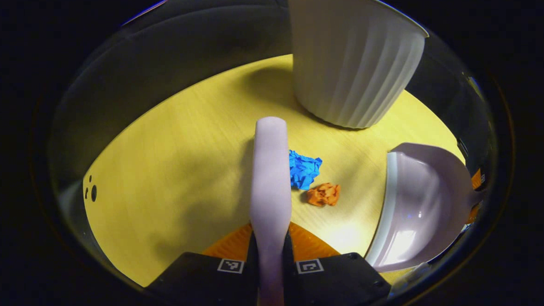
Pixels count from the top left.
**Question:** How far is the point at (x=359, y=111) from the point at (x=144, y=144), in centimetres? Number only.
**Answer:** 36.5

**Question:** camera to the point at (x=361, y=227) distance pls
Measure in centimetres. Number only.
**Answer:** 13.4

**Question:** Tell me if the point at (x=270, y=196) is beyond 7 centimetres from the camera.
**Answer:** Yes.

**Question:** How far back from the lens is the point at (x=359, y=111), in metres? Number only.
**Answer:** 0.174

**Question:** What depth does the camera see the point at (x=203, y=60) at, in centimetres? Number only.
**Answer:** 24.1

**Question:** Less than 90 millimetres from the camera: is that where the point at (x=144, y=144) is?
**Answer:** No.

